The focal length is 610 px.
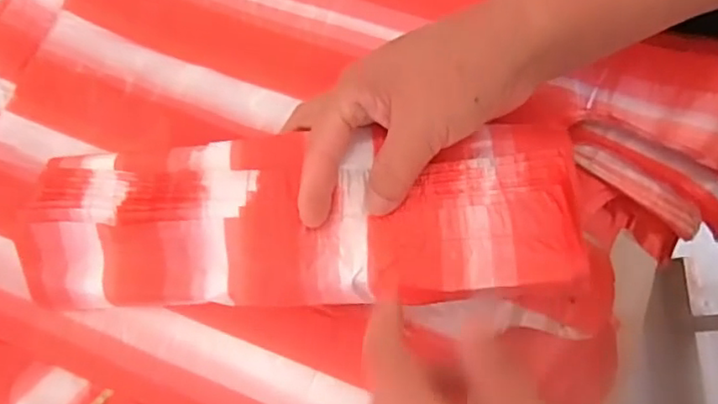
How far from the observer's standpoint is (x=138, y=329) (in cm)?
35.9

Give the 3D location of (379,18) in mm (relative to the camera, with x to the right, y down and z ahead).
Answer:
(13, -119, 397)

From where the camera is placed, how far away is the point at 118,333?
359 mm

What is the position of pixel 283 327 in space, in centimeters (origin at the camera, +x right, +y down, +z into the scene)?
(-4.3, 7.2, 35.2)

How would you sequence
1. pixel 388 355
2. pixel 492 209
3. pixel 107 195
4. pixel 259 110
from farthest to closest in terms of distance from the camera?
1. pixel 259 110
2. pixel 107 195
3. pixel 492 209
4. pixel 388 355

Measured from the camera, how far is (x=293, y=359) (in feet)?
1.14

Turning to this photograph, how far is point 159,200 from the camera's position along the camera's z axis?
33.6 cm

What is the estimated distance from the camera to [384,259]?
1.031 feet

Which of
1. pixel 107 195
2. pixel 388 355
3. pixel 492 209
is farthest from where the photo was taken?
pixel 107 195

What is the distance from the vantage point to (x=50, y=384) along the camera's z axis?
0.35m

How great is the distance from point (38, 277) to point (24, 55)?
5.88 inches

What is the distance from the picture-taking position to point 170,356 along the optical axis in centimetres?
35.3

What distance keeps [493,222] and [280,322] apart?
13.7 cm

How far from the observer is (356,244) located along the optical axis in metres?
0.32

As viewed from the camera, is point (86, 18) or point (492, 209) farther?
point (86, 18)

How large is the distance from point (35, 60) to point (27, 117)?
0.04m

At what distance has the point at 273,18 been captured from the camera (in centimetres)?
40.8

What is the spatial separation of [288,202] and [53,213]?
0.426 feet

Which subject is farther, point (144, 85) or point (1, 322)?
point (144, 85)

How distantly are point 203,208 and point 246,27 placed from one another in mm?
145

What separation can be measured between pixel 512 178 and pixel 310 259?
11.4 centimetres

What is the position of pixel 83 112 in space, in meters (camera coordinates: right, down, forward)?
(-0.172, -0.056, 0.388)

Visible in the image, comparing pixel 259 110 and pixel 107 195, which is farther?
pixel 259 110
